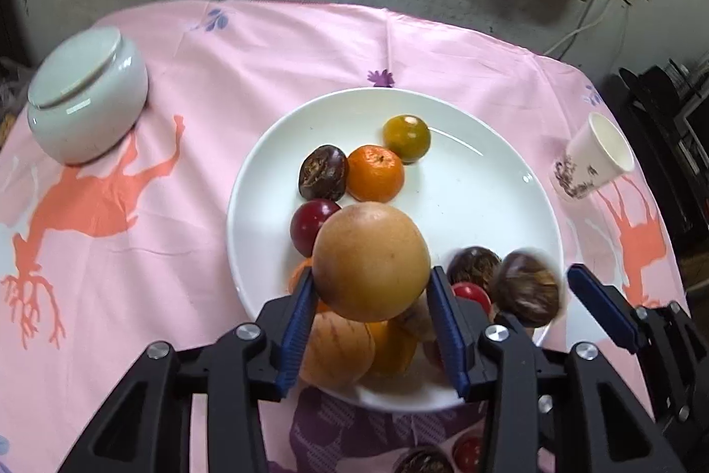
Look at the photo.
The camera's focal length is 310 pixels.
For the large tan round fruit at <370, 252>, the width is 1.6 inches.
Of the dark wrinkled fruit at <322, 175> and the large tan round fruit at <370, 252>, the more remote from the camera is the dark wrinkled fruit.
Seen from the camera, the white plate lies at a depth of 10.6 inches.
